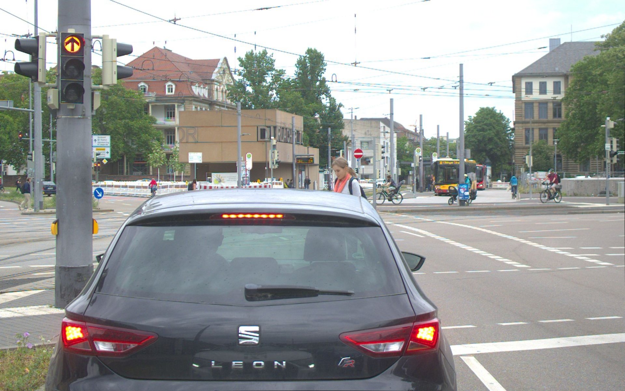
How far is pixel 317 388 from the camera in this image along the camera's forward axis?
4.19 m

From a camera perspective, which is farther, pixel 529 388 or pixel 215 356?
pixel 529 388

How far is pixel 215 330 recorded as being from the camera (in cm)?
417

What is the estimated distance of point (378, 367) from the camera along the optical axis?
13.9 ft

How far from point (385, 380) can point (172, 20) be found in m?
24.0

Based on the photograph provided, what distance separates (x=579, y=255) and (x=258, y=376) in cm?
2037

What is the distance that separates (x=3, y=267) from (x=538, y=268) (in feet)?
31.8

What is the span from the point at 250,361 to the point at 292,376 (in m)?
0.17

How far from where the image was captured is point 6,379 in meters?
7.75

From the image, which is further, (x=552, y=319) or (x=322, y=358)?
(x=552, y=319)

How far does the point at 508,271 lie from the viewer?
19582 millimetres

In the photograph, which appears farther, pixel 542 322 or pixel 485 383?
pixel 542 322

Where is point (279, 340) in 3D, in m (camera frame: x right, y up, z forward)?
(-0.12, -0.56, 4.21)

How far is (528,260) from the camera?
22.0 m

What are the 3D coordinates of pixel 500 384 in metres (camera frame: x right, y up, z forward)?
(1.44, -1.44, 8.41)

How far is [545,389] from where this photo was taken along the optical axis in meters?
8.26

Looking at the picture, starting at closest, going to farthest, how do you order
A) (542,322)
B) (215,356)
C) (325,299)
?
(215,356), (325,299), (542,322)

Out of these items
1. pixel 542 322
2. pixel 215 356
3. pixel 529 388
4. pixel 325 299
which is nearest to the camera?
pixel 215 356

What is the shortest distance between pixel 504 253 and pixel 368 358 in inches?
786

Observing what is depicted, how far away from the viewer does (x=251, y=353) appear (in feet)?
13.7

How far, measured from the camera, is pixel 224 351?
4151 mm

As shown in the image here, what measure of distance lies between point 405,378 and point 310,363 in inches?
18.0

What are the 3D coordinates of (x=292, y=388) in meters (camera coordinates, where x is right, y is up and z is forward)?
(-0.07, -0.73, 4.16)
